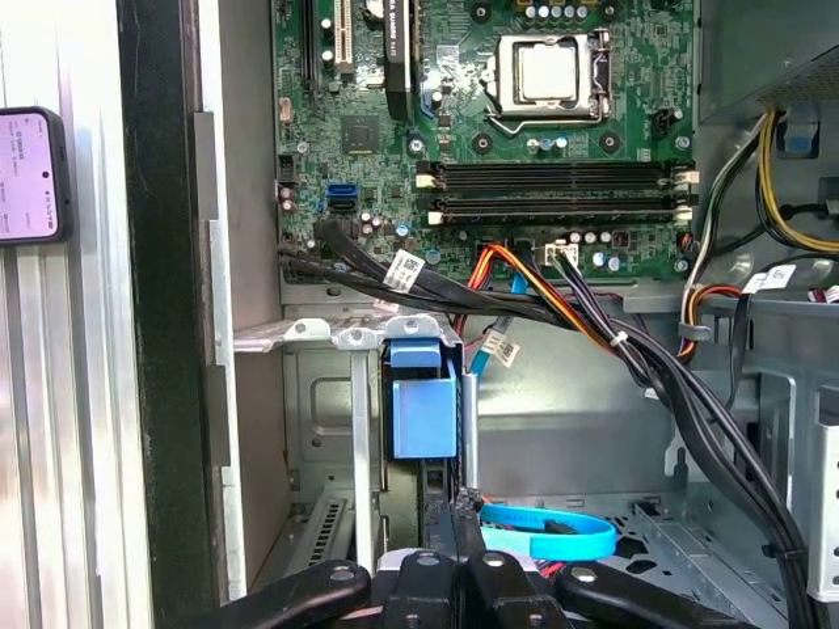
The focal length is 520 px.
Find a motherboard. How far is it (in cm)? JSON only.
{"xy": [450, 127], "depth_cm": 30.2}
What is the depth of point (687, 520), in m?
0.32
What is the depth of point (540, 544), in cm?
17.0
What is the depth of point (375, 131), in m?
0.30
